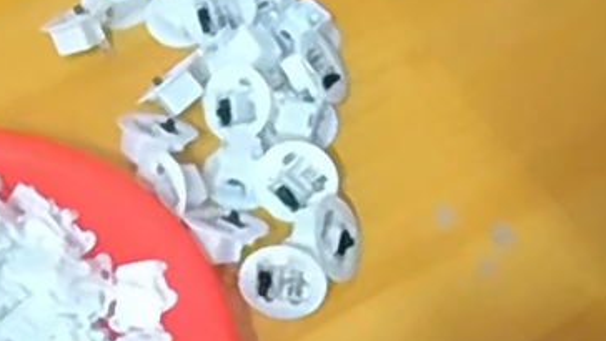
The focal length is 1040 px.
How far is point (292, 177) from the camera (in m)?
0.412
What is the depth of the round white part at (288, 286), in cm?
39.5
